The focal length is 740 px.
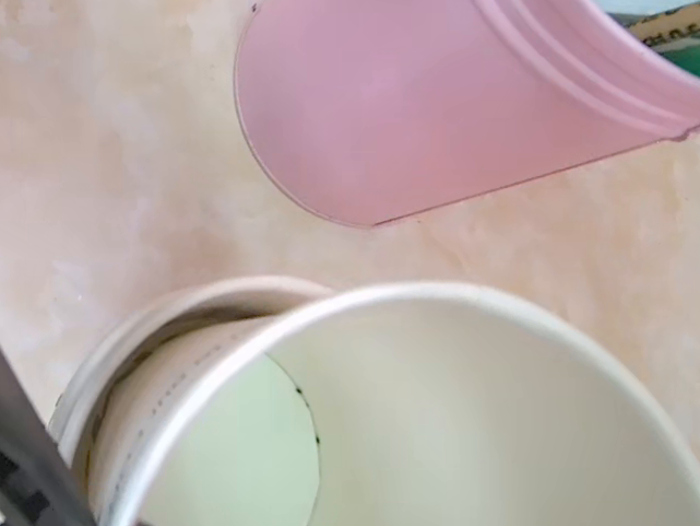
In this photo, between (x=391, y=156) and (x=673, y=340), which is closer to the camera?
(x=391, y=156)

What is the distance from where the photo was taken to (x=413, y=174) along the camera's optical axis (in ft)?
0.822

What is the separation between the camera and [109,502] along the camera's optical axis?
9.5 centimetres

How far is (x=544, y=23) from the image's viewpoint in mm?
175

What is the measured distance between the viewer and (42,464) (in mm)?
93

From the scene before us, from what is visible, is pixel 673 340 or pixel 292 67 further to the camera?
pixel 673 340

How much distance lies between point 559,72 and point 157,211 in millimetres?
150

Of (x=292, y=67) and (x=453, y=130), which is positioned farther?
(x=292, y=67)

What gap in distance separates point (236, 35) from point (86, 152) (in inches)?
3.17

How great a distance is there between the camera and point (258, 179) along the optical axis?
29.7 centimetres

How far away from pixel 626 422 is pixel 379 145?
0.133 m

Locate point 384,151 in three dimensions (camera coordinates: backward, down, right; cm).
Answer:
(-24.3, -3.3, 0.9)

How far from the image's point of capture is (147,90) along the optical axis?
0.913 ft

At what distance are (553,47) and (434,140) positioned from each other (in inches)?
2.15

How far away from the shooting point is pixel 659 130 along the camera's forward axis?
0.640ft

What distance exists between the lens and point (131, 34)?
277 mm

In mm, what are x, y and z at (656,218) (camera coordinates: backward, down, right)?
(-386, -23, 126)

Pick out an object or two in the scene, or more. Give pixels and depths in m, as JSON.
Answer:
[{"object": "pink straw cup", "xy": [466, 57], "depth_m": 0.193}]
